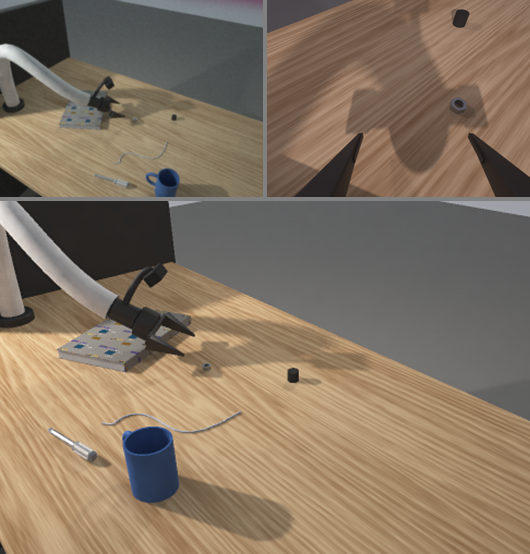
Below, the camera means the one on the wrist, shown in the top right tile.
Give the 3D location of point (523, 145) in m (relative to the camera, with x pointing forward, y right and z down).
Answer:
(0.157, 0.126, 0.047)

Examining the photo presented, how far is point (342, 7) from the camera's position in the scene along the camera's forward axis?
0.991 ft

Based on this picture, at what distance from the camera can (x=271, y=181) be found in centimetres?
13.7

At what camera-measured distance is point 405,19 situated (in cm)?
28.1

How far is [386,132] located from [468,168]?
0.09m

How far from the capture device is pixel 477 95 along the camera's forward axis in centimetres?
19.0

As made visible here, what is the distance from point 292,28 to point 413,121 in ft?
0.86

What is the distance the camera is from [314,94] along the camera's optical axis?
18.9 centimetres

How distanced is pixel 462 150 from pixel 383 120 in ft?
0.28

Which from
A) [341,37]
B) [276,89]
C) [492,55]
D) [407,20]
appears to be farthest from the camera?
[407,20]

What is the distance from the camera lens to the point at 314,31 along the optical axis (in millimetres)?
260

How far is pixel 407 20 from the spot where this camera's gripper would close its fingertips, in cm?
22.4

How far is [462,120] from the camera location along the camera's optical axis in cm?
17.2

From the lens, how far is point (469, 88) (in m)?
0.20

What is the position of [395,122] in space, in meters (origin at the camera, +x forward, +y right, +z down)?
(0.169, -0.003, 0.026)

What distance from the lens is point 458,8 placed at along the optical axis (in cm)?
30.4

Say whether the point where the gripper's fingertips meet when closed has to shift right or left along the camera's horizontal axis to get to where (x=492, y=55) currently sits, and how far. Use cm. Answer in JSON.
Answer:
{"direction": "right", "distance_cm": 12.4}

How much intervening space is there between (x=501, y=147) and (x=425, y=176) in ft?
0.28

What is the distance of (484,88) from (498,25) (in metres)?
0.15

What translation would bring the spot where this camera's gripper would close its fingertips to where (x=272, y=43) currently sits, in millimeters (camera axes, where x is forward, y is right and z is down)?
(106, -211, -118)

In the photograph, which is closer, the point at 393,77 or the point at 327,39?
the point at 393,77

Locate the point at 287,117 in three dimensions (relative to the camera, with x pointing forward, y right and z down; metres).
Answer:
(0.172, -0.123, 0.021)

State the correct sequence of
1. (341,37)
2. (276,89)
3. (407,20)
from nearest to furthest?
(276,89)
(341,37)
(407,20)

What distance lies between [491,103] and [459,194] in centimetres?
10.9

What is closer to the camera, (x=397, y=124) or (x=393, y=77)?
(x=397, y=124)

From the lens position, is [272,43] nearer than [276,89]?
No
